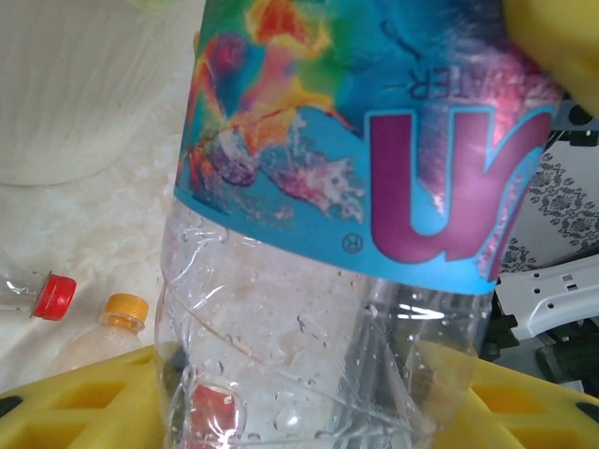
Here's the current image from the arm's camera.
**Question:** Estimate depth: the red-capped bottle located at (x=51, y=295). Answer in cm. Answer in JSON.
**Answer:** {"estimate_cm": 23.8}

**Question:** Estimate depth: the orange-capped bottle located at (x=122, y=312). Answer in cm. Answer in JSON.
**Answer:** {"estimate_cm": 26.1}

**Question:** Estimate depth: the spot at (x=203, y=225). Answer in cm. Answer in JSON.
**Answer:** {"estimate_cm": 6.4}

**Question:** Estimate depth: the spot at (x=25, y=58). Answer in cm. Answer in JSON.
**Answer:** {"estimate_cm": 20.1}

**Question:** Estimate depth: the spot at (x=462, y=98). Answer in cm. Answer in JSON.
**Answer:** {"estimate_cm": 4.6}

